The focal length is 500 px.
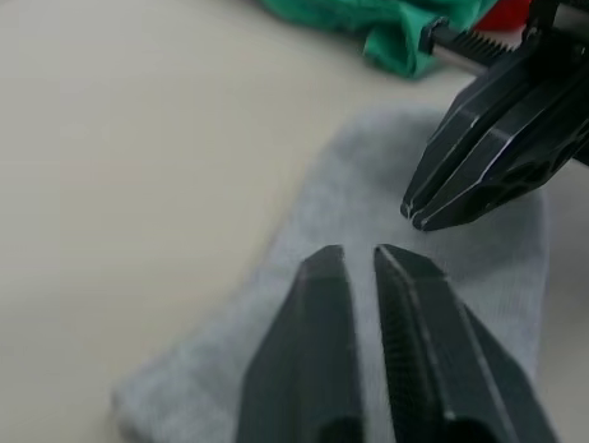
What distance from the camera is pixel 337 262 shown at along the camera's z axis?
83 millimetres

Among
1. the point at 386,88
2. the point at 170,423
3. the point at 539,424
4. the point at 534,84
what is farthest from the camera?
the point at 386,88

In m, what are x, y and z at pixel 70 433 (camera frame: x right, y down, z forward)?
(-0.051, 0.048, 0.114)

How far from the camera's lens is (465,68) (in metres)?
0.187

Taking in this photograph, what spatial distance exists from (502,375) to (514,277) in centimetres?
10.3

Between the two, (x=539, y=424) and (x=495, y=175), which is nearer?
(x=539, y=424)

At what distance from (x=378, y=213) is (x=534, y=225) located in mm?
56

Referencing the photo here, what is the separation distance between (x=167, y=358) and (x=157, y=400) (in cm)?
1.2

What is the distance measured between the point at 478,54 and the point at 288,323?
0.499ft

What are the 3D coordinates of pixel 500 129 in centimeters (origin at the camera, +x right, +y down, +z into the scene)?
(5.6, -2.5, 13.6)

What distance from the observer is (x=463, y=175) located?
0.135 meters

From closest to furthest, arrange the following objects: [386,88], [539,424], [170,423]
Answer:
1. [539,424]
2. [170,423]
3. [386,88]

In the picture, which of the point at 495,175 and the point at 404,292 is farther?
the point at 495,175

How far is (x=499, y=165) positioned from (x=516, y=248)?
4.4 cm

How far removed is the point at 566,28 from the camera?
147 millimetres

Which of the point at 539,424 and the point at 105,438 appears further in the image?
the point at 105,438

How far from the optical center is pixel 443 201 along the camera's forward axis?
134mm

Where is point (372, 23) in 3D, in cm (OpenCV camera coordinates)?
(4.4, -11.1, 28.1)

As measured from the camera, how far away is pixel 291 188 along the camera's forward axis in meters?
0.186

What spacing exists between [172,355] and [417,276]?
0.234 ft

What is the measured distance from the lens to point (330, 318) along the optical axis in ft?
0.216

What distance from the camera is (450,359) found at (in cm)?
6.2

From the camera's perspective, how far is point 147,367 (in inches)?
4.78
